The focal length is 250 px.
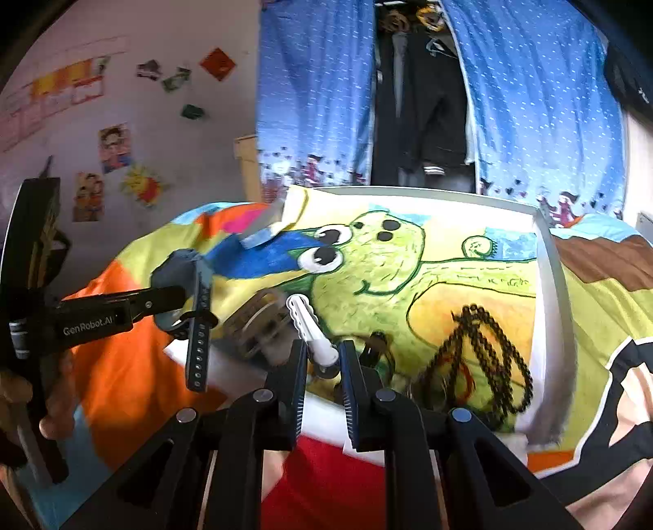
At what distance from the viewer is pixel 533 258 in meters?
0.188

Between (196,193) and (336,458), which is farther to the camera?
(196,193)

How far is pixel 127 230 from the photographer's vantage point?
4.941 ft

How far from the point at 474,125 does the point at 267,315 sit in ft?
2.920

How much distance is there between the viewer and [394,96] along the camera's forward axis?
0.710 m

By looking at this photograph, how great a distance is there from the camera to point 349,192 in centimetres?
32.2

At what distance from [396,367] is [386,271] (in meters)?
0.102

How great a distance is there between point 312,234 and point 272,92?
3.536 feet

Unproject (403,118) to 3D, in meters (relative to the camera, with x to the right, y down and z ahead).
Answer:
(0.295, -0.607, 0.738)

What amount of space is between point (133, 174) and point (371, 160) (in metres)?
1.772

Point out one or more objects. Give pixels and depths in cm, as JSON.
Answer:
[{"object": "white hair clip", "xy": [308, 326], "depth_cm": 12.9}]

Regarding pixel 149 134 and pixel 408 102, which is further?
pixel 149 134

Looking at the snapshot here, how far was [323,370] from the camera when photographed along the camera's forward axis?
114mm

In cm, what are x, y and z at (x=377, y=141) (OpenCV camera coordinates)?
(21.3, -55.3, 84.4)

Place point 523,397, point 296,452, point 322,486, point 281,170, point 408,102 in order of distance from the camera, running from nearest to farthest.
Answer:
point 523,397, point 322,486, point 296,452, point 408,102, point 281,170

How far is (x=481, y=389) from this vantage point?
0.135m

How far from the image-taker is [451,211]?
0.852ft

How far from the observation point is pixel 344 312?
0.220 meters
